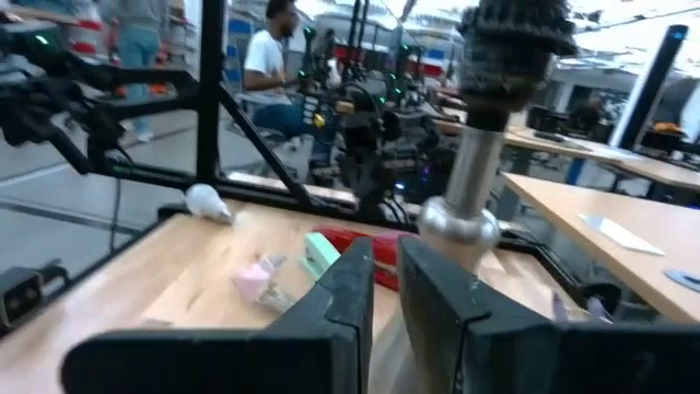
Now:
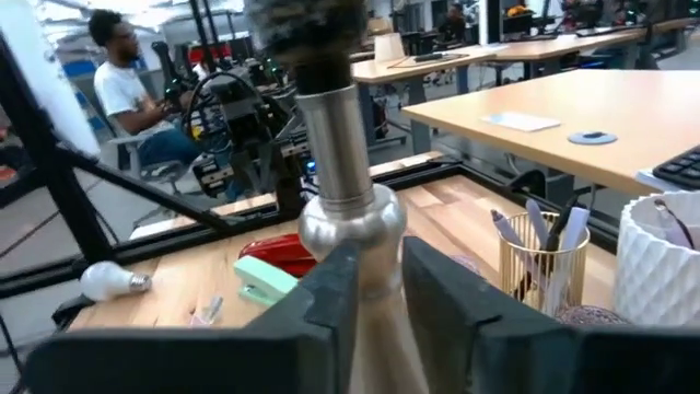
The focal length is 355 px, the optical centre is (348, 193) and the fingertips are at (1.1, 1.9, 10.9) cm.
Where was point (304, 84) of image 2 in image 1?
[472, 121]
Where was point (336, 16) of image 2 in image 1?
[515, 93]
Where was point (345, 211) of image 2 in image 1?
[457, 213]
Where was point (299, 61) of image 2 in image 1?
[474, 106]
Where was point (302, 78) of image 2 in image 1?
[473, 119]
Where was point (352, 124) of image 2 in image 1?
[491, 161]
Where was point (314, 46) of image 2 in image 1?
[489, 100]
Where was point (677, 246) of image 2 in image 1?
out of view
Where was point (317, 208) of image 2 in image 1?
[438, 203]
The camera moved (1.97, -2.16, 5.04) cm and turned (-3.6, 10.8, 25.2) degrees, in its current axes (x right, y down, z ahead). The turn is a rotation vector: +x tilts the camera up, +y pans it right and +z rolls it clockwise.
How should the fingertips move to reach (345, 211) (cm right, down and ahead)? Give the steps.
Match in image 1: (457, 213)
Lens distortion: small
With the camera's turn undone = (457, 213) rotated by (3.6, -10.8, -25.2) degrees = (383, 159)
Shift in y = 159 - 211 = -52 px
Pixels from centre = 159 - 193 = -34 px
Depth = (focal length · move down - pixels from centre · move ahead) / shift = (355 · (-2.16) - (-34) · 5.04) / (-52) = (-766.8 - (-171.36)) / (-52) = -595.44 / (-52) = 11.5 cm
Right of the camera = (x - centre x) · depth / focal length = (345 - 348) · 11.5 / 355 = -0.1 cm
Down from the camera = (y - centre y) · depth / focal length = (211 - 193) · 11.5 / 355 = 0.6 cm
From the fingertips = (right, down, depth) - fingertips = (-0.1, 0.6, 11.5) - (1.1, 1.9, 10.9) = (-1.2, -1.3, 0.6) cm
Between the fingers? maybe
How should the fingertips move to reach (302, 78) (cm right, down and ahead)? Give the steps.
Match in image 1: (473, 119)
Lens distortion: small
With the camera's turn undone = (473, 119) rotated by (3.6, -10.8, -25.2) degrees = (359, 68)
Shift in x = 359 - 302 = 57 px
Pixels from centre = 359 - 348 = 11 px
Depth = (focal length · move right - pixels from centre · move ahead) / shift = (355 · 1.97 - 11 · 5.04) / 57 = (699.35 - 55.44) / 57 = 643.91 / 57 = 11.3 cm
Right of the camera = (x - centre x) · depth / focal length = (302 - 348) · 11.3 / 355 = -1.5 cm
Down from the camera = (y - centre y) · depth / focal length = (78 - 193) · 11.3 / 355 = -3.7 cm
From the fingertips = (right, down, depth) - fingertips = (-1.5, -3.7, 11.3) - (1.1, 1.9, 10.9) = (-2.6, -5.6, 0.4) cm
Between the fingers? no
